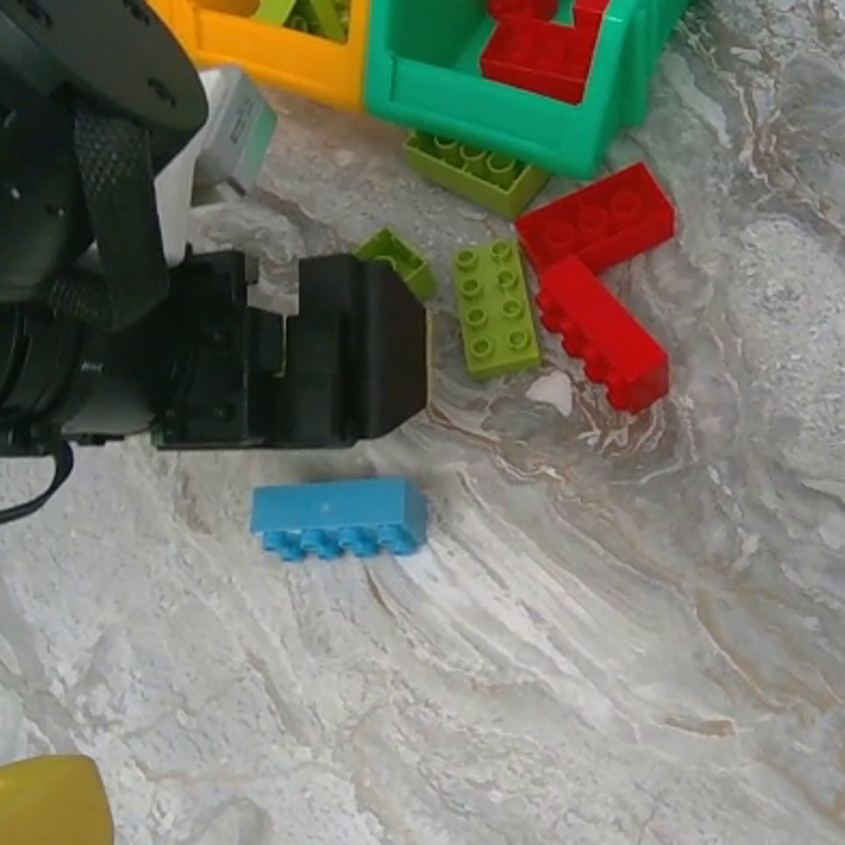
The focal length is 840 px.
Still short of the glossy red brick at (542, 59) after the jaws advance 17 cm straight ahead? yes
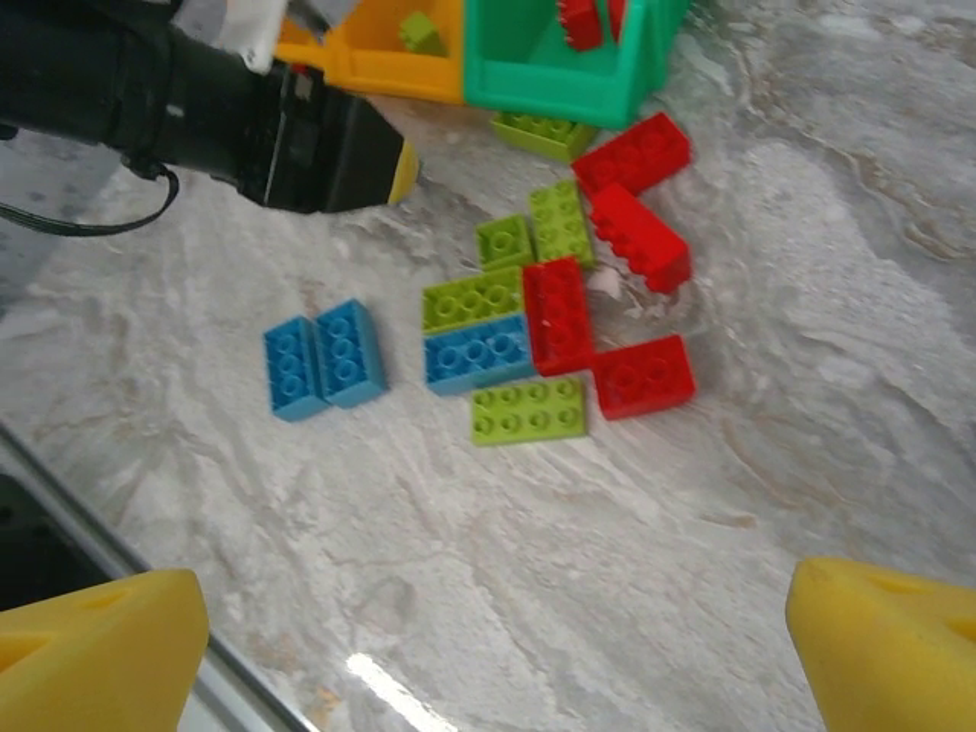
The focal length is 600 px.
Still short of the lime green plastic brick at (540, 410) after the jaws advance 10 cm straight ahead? yes
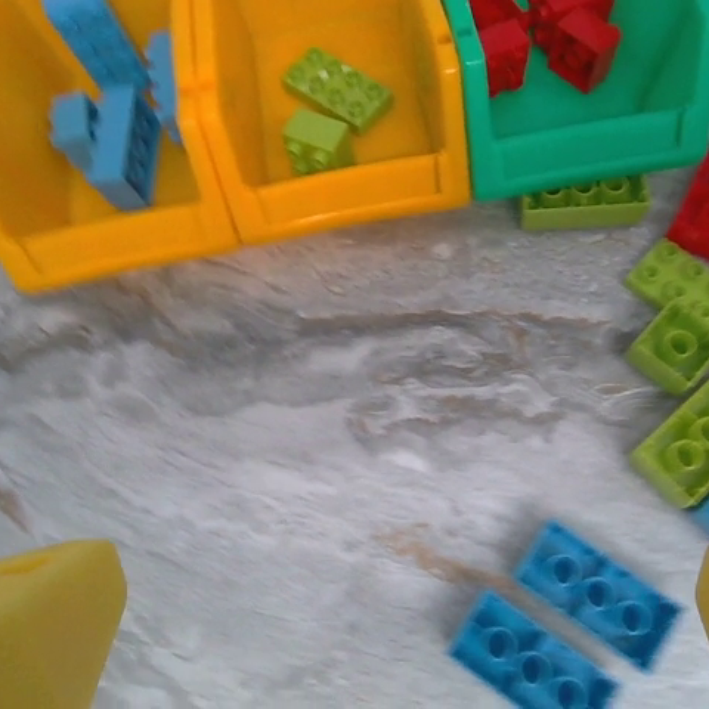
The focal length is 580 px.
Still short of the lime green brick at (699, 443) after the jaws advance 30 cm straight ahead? no
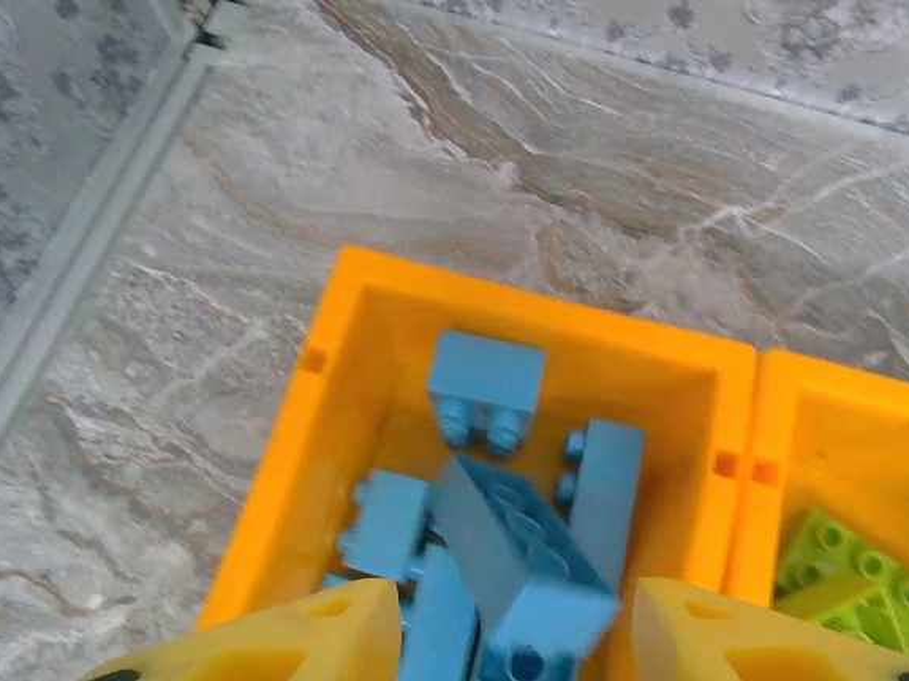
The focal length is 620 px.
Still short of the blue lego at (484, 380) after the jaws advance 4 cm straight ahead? yes
